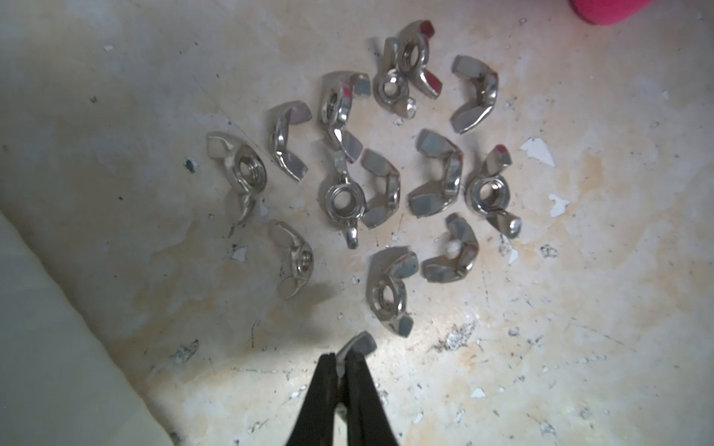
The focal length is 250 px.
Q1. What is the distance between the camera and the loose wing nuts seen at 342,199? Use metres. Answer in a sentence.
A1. It's about 0.124 meters away.

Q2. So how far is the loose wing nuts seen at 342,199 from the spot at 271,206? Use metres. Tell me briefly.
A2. About 0.035 meters apart.

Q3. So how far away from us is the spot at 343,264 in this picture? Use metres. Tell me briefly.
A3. Depth: 0.126 meters.

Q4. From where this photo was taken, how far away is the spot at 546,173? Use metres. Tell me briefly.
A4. Somewhere near 0.131 meters.

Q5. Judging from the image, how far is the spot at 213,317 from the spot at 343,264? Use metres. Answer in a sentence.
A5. That's roughly 0.068 meters.

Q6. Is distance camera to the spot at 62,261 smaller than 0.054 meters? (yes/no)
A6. No.

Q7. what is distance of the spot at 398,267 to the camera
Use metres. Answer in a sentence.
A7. The camera is 0.119 meters from the spot at 398,267.

